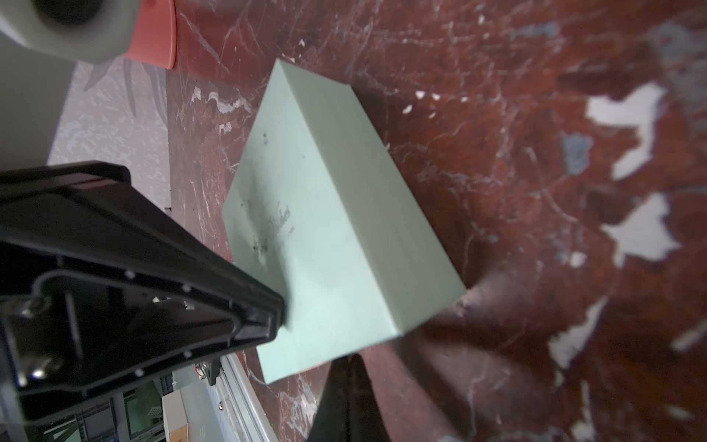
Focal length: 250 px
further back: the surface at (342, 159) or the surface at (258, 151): the surface at (258, 151)
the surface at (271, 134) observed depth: 0.096 meters
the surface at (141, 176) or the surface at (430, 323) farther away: the surface at (141, 176)
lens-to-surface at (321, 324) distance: 0.079 meters
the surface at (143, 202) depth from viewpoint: 0.097 meters
